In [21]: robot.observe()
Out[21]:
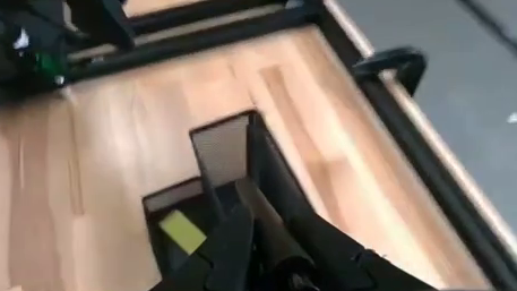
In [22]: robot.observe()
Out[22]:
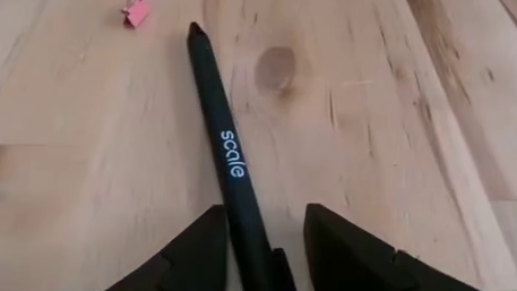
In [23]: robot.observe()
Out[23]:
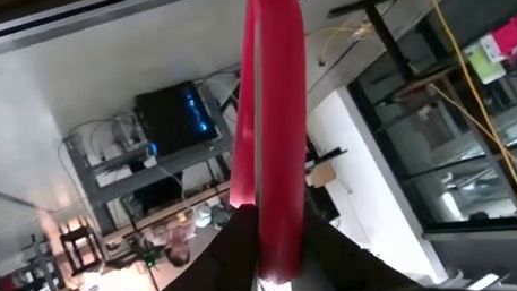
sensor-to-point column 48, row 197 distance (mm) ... 3639
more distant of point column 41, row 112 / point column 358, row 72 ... point column 358, row 72
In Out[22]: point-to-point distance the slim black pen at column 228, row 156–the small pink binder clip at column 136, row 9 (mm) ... 96
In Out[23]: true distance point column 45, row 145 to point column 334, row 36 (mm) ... 2481
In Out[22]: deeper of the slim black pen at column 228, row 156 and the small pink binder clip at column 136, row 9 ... small pink binder clip
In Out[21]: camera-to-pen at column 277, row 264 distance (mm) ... 76
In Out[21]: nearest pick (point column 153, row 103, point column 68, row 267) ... point column 68, row 267
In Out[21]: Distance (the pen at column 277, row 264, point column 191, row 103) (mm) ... 346
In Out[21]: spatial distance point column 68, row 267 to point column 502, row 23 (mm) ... 2141
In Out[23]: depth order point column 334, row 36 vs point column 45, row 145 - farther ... point column 334, row 36
